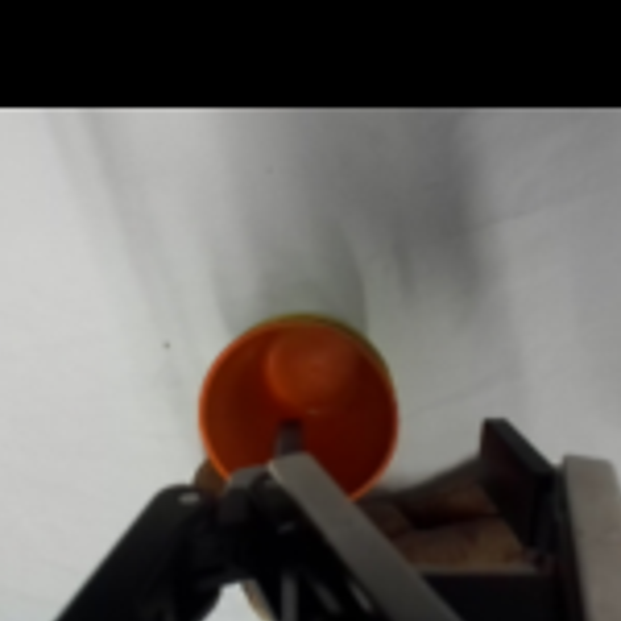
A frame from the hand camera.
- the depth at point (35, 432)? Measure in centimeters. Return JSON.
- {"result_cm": 30.8}
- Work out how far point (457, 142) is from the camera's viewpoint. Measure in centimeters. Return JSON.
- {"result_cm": 26.9}
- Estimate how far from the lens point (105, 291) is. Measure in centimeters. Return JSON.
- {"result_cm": 29.4}
